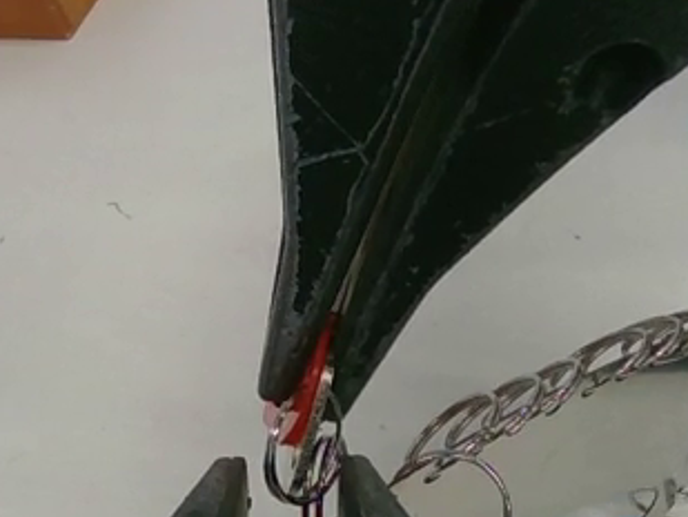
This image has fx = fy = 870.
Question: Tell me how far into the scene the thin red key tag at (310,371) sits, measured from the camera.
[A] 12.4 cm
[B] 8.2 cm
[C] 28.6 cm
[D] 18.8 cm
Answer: A

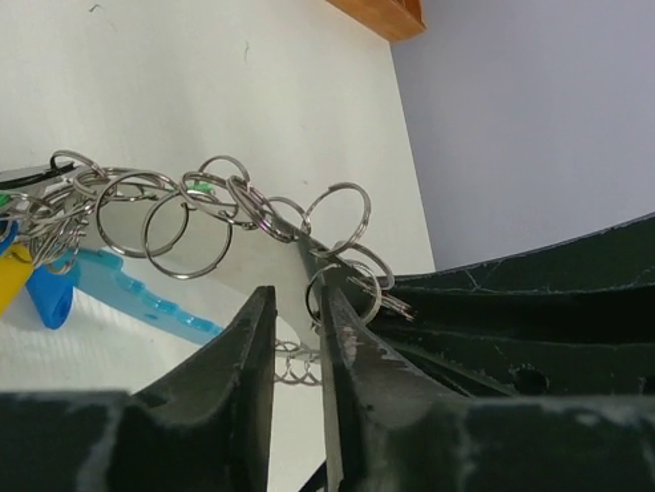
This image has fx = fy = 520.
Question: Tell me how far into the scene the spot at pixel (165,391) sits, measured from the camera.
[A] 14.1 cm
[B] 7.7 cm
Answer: B

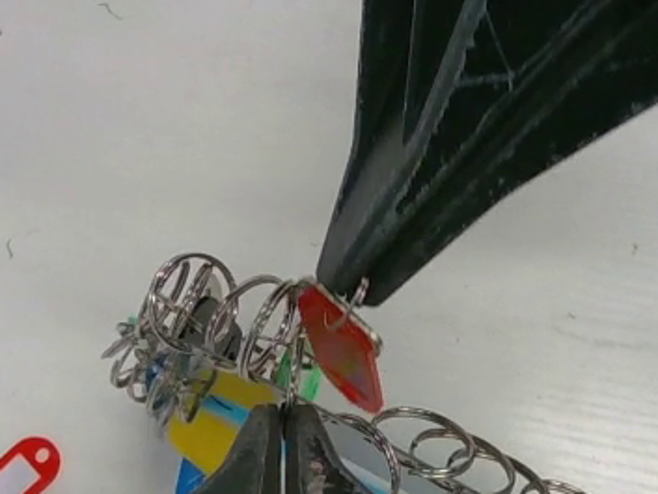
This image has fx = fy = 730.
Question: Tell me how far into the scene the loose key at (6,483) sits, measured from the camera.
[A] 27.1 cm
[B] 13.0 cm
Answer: A

